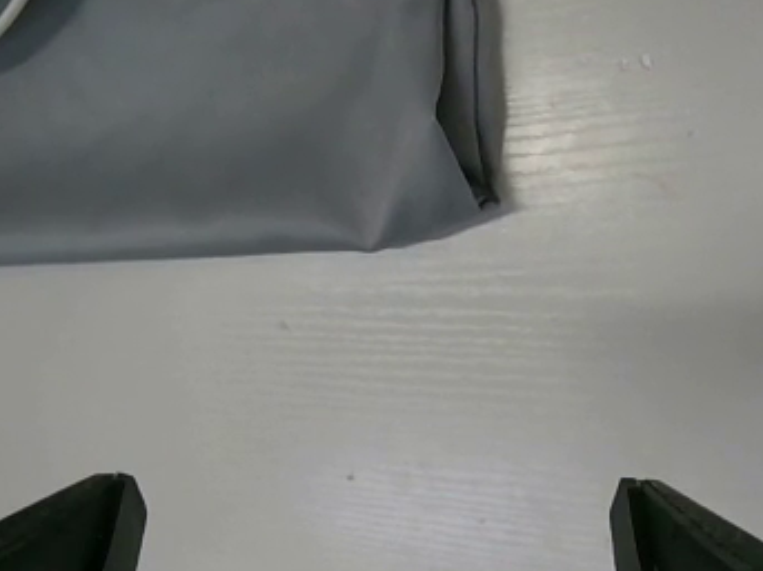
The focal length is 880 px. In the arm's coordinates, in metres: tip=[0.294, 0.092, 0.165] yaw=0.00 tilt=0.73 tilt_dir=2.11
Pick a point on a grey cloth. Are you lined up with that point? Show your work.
Grey cloth: pixel (245, 67)
Going straight down, the gripper lands at: (589, 335)
Gap right in the picture ≈ -0.122 m
Gap up in the picture ≈ 0.086 m
Picture right, in the arm's axes = (cos(yaw), sin(yaw)) = (cos(0.00), sin(0.00)) = (1.000, 0.000)
Picture up, in the arm's axes = (-sin(yaw), cos(yaw)) = (0.000, 1.000)
Move = gap right × picture right + gap up × picture up = -0.122 × (1.000, 0.000) + 0.086 × (0.000, 1.000) = (-0.122, 0.086) m
New position = tip + move = (0.294, 0.092) + (-0.122, 0.086) = (0.172, 0.178) m
Length of the move = √((-0.122)² + 0.086²) = 0.149 m
Lined up (within 0.02 m)? 0.149 ≥ 0.02, so no
